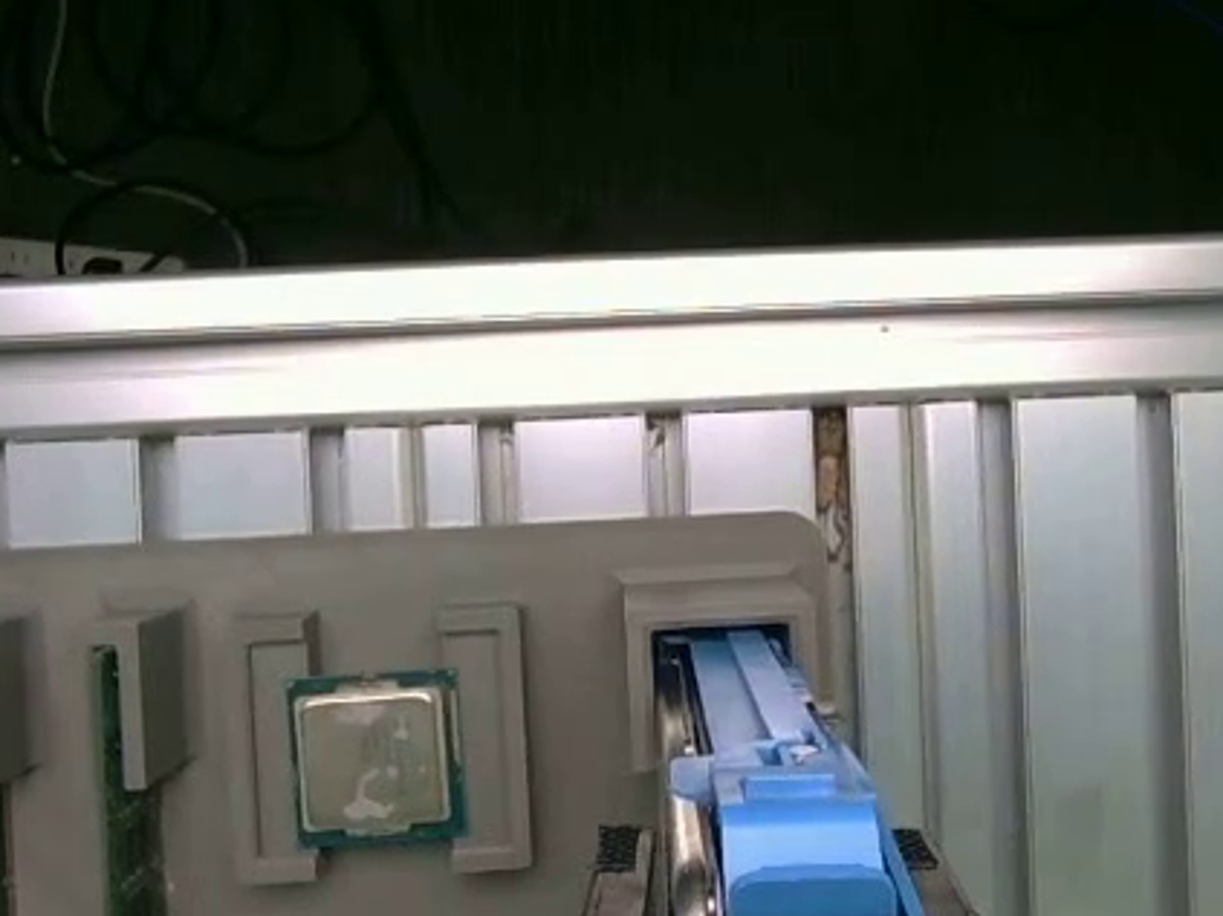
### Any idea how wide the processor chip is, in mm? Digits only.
35

